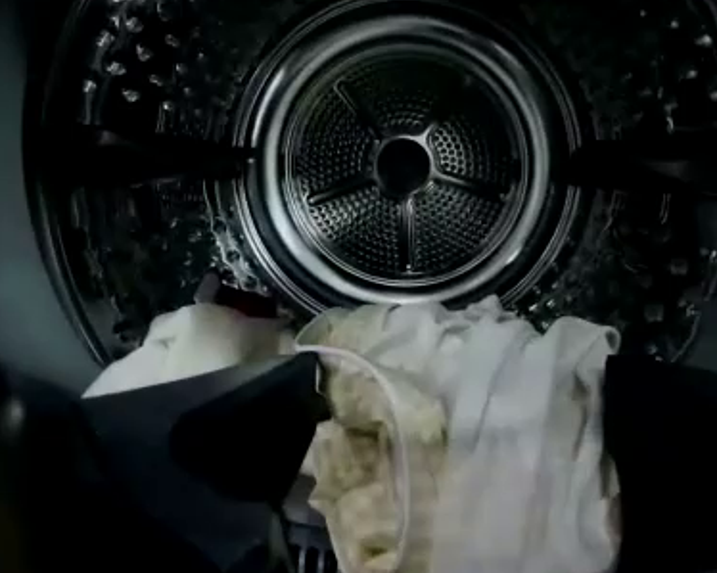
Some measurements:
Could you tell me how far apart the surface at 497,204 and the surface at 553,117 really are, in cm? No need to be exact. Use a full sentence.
The vector from the surface at 497,204 to the surface at 553,117 has a length of 17 cm.
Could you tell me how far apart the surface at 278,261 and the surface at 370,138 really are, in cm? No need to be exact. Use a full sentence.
The vector from the surface at 278,261 to the surface at 370,138 has a length of 27 cm.
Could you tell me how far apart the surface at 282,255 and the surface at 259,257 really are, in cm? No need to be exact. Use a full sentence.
The vector from the surface at 282,255 to the surface at 259,257 has a length of 4 cm.
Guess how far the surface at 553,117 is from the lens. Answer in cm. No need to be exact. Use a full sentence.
The distance from the camera to the surface at 553,117 is 33 cm.
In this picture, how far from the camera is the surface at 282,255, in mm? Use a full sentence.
From where the picture was taken, the surface at 282,255 is about 534 mm away.
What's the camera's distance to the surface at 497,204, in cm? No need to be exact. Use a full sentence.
The surface at 497,204 is at a depth of 43 cm.
